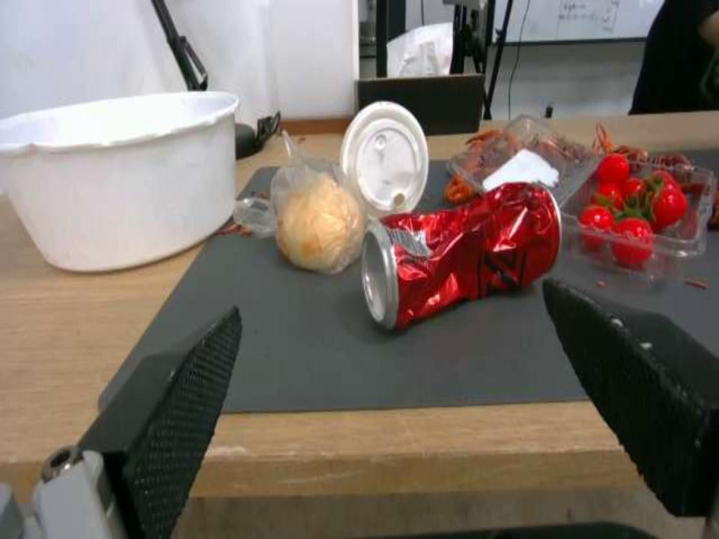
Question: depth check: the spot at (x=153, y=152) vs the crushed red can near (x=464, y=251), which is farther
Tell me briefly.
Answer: The spot at (x=153, y=152) is further.

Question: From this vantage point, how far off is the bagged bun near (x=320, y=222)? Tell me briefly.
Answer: The depth is 30.1 centimetres.

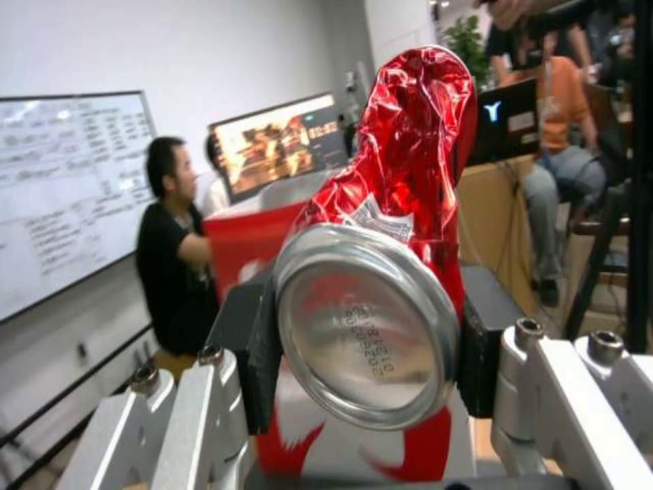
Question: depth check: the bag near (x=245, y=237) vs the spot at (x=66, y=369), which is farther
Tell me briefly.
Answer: The spot at (x=66, y=369) is further.

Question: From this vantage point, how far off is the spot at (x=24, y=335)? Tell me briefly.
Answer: The depth is 197.4 centimetres.

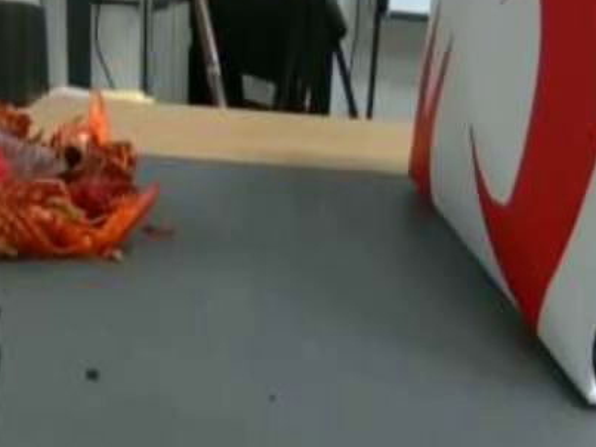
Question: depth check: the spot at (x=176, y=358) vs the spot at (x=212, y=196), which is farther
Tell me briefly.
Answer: The spot at (x=212, y=196) is further.

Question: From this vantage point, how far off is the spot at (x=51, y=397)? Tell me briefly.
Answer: The depth is 23.3 centimetres.

